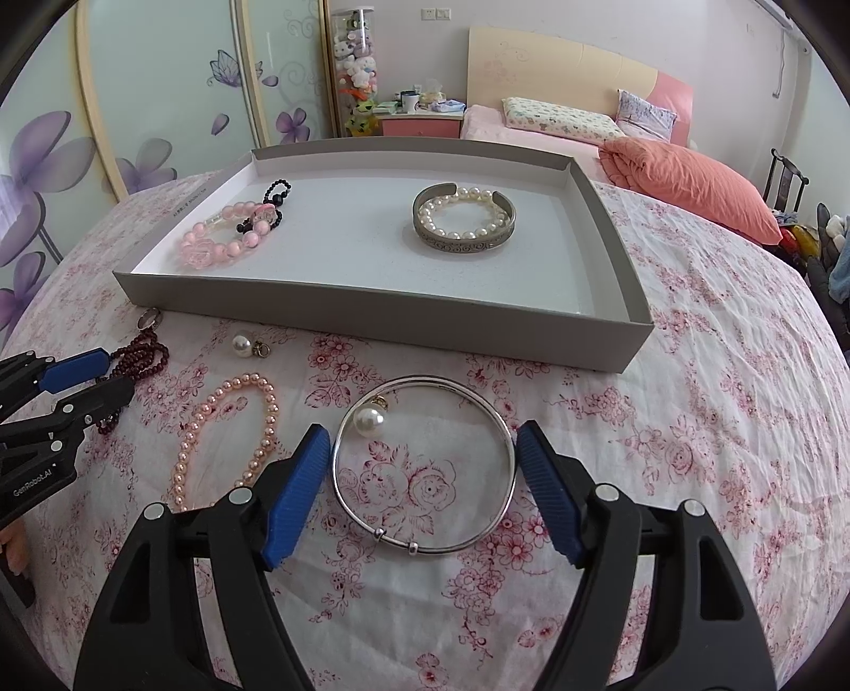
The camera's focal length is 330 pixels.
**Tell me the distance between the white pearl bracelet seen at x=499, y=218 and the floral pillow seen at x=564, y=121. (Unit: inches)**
63.2

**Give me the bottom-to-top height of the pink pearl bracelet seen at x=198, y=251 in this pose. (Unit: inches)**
0.7

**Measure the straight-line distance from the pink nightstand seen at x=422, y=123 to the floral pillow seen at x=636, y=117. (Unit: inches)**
51.2

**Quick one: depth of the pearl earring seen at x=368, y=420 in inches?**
4.9

